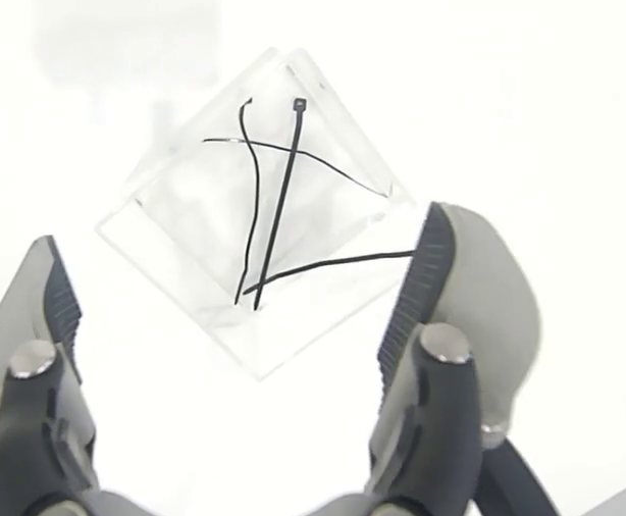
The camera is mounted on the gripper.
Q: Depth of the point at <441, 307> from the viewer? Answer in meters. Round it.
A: 0.10 m
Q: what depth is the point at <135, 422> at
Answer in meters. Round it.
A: 0.24 m
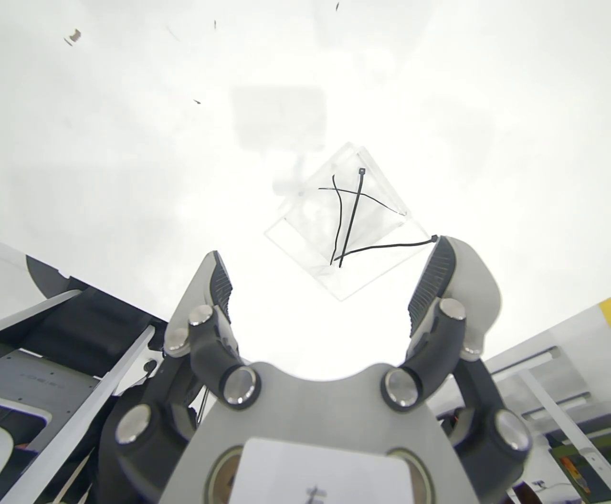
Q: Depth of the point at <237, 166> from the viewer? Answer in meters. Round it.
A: 0.18 m
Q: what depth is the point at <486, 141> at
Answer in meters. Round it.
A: 0.17 m
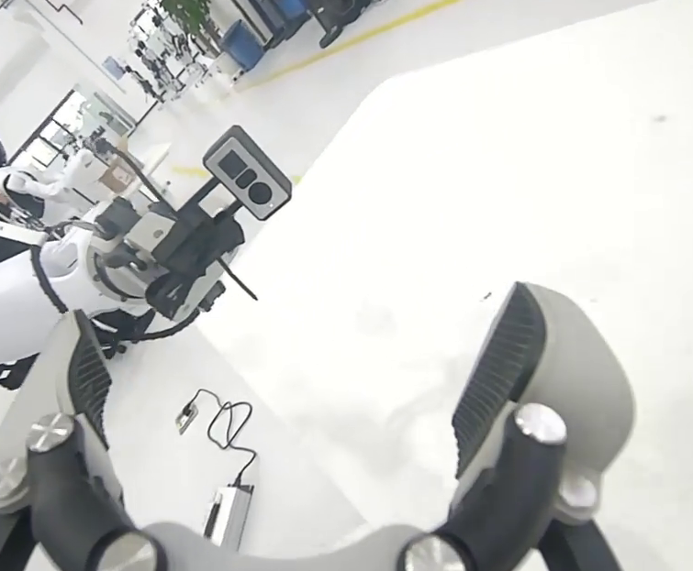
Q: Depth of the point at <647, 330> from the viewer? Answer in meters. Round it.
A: 0.30 m
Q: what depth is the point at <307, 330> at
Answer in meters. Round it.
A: 0.50 m
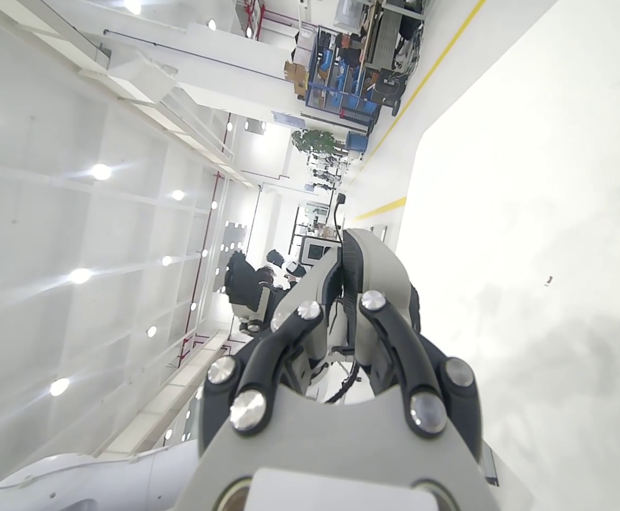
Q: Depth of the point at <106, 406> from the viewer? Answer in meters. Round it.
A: 5.10 m
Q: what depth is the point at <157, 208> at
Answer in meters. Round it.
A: 5.66 m
